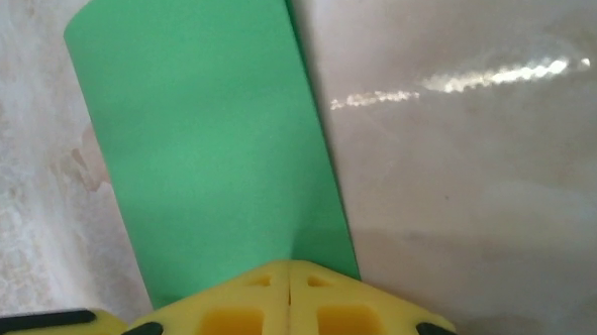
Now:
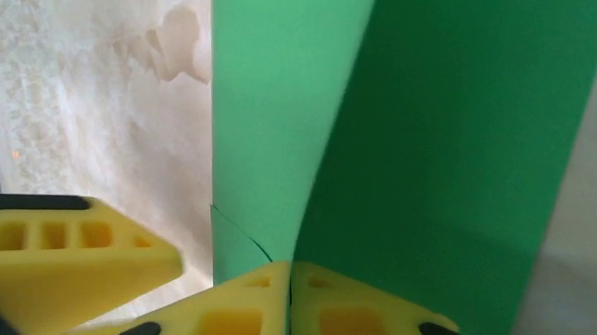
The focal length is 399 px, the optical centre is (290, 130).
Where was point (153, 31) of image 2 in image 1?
[76, 150]
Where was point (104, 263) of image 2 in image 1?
out of view
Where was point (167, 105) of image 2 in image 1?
[98, 213]
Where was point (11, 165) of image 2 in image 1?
out of view
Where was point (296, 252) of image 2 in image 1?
moved
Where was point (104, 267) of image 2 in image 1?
out of view
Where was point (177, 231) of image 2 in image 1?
hidden
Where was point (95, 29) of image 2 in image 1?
[34, 156]
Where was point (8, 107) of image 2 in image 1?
out of view
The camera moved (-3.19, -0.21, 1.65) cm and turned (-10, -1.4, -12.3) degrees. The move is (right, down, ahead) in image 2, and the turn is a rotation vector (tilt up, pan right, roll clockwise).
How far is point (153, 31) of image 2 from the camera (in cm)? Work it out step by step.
Match in image 1: (76, 150)
Lens distortion: small
Without the rotation = (76, 150) rotated by (10, 1.4, 12.3) degrees = (93, 35)
Parallax in x = 93 - 153 = -60 px
Pixels from centre = 93 - 290 = -197 px
Depth = (focal length * move right - pixels from centre * move ahead) / parallax = (399 * (-3.19) - (-197) * 1.65) / (-60) = (-1272.81 - (-325.05)) / (-60) = -947.76 / (-60) = 15.8 cm
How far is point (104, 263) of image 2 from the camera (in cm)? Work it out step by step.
Match in image 1: out of view, so can't triangulate
Estimated depth ~ 11.4 cm
